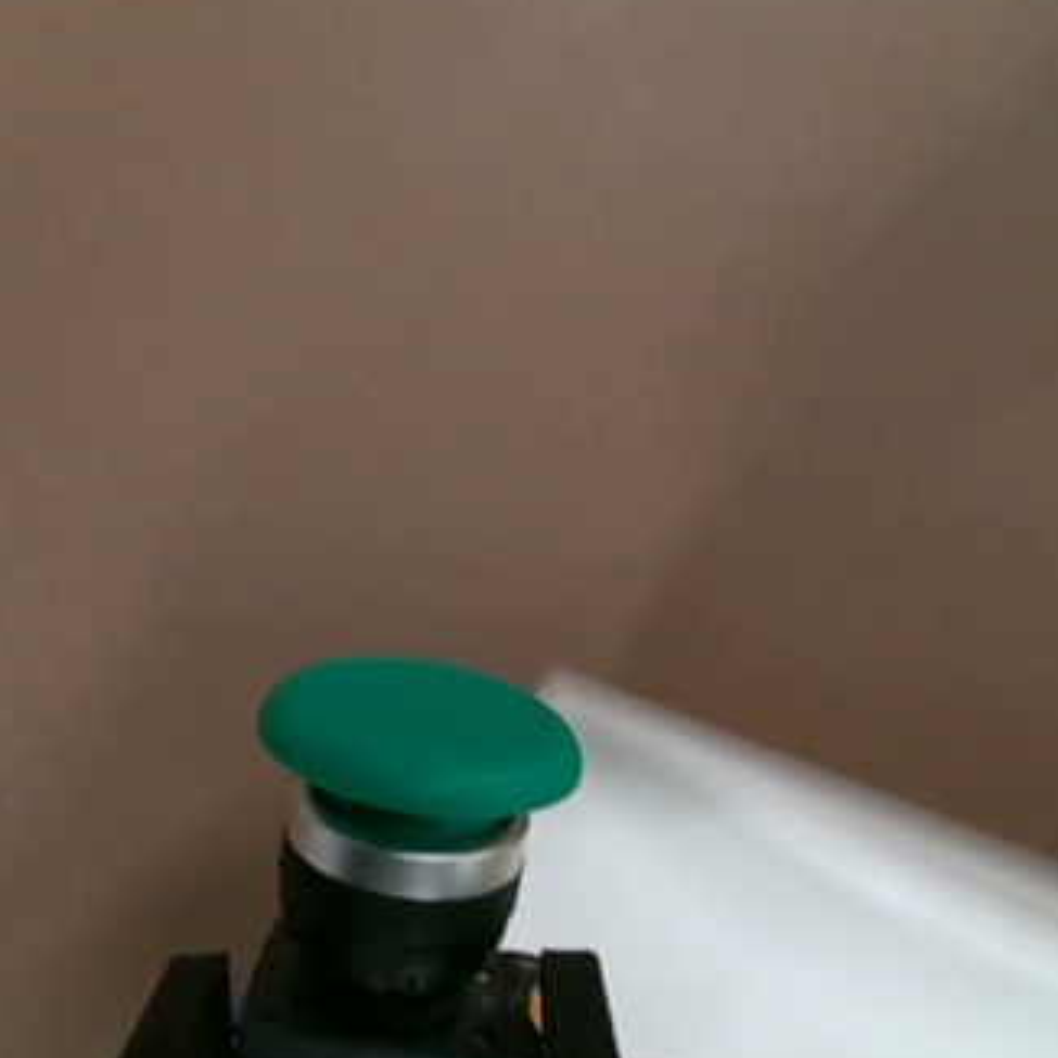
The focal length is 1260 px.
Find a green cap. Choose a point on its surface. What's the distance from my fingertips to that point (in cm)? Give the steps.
Where the fingertips would meet: pixel (380, 1017), depth: about 16.4 cm
Green cap: pixel (415, 747), depth: about 15.0 cm
Forward = object depth - fingertip depth = 15.0 - 16.4 = -1.4 cm
Right of the fingertips: about 0.5 cm
Down from the fingertips: about -3.7 cm
Total distance = sqrt(forward^2 + right^2 + down^2) = sqrt((-1.4)^2 + 0.5^2 + (-3.7)^2) = 4.0 cm
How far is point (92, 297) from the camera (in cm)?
31.8
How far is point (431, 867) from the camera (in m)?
0.145
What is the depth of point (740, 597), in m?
0.328
